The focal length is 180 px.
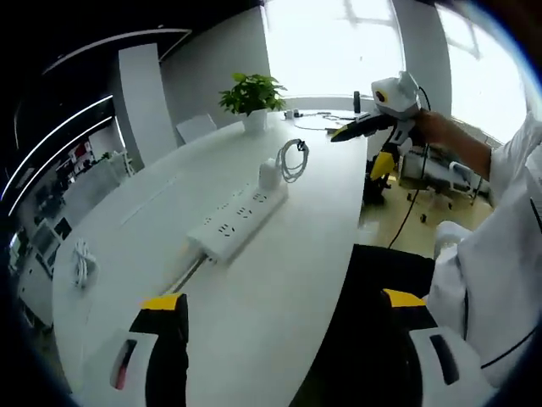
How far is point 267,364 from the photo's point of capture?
0.432ft

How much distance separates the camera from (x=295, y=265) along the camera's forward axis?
23.0cm

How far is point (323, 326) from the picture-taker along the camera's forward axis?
0.520 feet

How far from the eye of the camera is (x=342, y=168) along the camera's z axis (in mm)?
438

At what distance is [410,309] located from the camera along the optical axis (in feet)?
0.21

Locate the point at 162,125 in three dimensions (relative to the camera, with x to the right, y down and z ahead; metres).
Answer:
(-1.816, -1.344, 2.114)

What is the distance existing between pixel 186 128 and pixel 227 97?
637mm

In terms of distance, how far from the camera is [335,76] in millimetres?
1602

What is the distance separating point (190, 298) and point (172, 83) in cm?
399.9

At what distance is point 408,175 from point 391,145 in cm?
183.7

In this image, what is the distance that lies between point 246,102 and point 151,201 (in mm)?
667

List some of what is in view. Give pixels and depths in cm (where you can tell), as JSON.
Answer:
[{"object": "charger", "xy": [270, 173], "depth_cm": 31.2}, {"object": "power strip", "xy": [238, 218], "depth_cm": 28.8}, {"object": "coiled cable", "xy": [294, 158]}]

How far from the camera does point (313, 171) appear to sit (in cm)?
43.9

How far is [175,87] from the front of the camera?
2452 millimetres

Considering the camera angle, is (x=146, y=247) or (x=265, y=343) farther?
(x=146, y=247)

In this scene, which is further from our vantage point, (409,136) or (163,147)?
(163,147)

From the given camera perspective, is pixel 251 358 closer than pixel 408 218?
Yes

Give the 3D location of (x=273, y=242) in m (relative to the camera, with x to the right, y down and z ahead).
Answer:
(-0.009, 0.047, 0.270)
